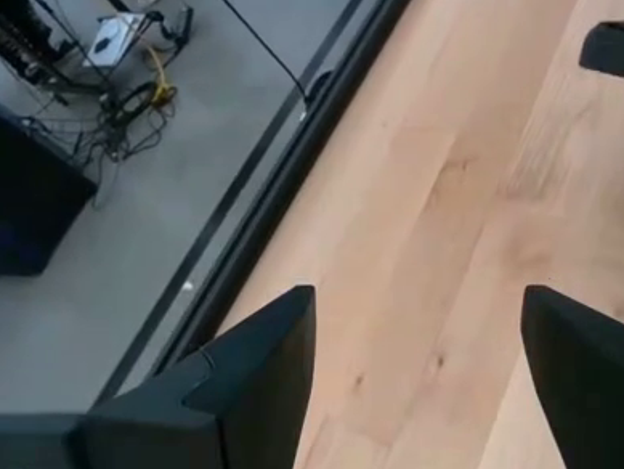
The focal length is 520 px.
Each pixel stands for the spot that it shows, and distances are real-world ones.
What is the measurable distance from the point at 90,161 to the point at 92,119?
0.321m

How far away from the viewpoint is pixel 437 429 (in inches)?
10.67

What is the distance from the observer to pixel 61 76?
2906 mm

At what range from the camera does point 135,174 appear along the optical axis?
7.834ft

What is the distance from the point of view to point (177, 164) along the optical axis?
2258 millimetres

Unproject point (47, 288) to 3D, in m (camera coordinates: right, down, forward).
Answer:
(-1.074, 0.219, 2.265)

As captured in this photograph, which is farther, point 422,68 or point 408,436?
point 422,68

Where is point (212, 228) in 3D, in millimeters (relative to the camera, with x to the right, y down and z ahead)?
(-349, -21, 1919)

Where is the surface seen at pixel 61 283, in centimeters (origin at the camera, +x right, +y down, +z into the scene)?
(-100.3, 19.7, 223.2)

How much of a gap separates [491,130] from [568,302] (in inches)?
11.29

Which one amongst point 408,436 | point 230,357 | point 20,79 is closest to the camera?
point 230,357

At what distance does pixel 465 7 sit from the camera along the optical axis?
0.437m

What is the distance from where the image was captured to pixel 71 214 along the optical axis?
2394 millimetres

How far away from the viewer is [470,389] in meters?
0.272

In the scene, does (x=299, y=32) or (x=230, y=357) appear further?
(x=299, y=32)

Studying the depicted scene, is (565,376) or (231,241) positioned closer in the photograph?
(565,376)

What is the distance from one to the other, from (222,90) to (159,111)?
0.384 m

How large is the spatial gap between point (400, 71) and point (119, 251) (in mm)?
1901

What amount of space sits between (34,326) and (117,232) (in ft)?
1.567

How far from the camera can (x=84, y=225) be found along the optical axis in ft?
7.792

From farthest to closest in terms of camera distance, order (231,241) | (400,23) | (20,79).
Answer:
(20,79) → (400,23) → (231,241)

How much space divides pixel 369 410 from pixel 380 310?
0.061m

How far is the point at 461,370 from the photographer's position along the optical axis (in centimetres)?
28.0
